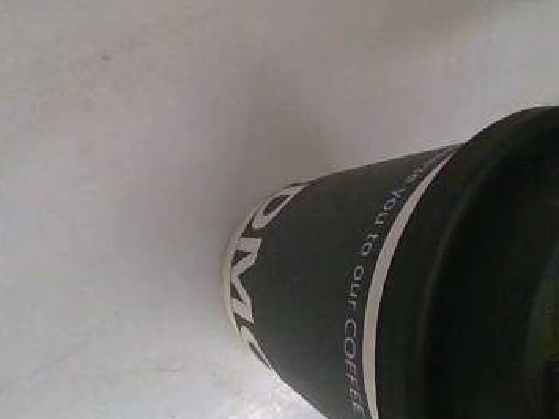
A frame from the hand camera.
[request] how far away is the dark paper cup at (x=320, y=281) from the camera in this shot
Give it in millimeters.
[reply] I'd say 129 mm.
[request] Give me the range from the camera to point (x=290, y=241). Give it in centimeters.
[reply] It's about 15.1 cm away.
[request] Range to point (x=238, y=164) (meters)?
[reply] Somewhere near 0.200 m.
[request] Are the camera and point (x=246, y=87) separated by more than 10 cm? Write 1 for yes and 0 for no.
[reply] 1
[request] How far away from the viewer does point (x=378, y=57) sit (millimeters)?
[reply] That's 224 mm.
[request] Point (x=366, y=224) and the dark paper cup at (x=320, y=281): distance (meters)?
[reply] Looks like 0.017 m.
